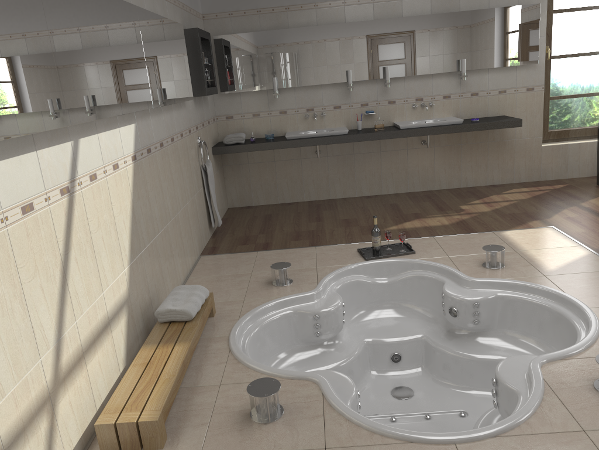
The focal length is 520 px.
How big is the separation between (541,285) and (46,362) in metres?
2.79

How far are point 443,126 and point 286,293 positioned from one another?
280 cm

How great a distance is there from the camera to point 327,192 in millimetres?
6042

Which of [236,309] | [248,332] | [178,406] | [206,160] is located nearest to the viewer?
[178,406]

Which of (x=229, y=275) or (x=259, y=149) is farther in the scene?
(x=259, y=149)

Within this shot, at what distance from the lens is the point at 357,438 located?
2.08 metres

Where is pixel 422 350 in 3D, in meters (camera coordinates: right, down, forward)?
(0.85, 0.87, 3.62)

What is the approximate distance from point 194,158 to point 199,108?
643 millimetres

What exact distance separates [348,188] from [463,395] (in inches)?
124

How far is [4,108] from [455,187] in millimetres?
5138

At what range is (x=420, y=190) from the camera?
6019 mm

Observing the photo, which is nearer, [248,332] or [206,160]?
[248,332]

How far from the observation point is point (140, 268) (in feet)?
9.91

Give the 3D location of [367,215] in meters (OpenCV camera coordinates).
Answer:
(0.69, -0.10, 5.24)

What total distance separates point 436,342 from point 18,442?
257cm

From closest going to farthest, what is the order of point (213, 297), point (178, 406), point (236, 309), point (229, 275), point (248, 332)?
point (178, 406)
point (248, 332)
point (236, 309)
point (213, 297)
point (229, 275)

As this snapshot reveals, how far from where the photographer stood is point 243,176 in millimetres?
6005

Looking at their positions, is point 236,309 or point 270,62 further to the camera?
point 270,62

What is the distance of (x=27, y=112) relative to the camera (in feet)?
5.90

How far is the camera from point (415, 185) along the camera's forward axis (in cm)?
601

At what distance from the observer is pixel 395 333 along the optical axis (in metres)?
3.67

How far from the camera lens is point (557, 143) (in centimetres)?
590

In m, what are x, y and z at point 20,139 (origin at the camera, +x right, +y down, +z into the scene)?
(-1.02, -0.31, 1.89)
